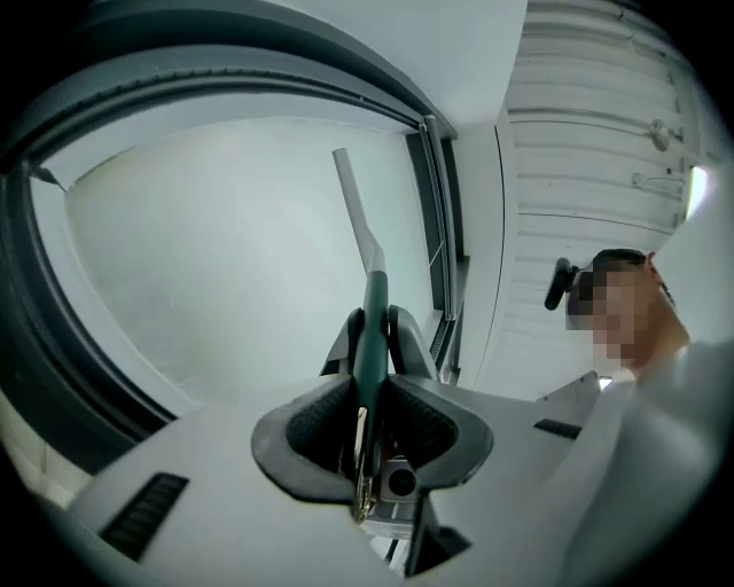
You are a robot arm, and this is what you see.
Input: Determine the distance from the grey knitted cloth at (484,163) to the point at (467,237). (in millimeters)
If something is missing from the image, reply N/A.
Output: N/A
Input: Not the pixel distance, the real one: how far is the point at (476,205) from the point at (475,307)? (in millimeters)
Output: 987 millimeters
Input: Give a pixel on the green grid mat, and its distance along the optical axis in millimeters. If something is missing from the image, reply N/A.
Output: N/A
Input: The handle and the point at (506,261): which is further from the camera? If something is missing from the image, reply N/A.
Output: the point at (506,261)
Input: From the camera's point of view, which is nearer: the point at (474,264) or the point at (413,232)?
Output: the point at (413,232)
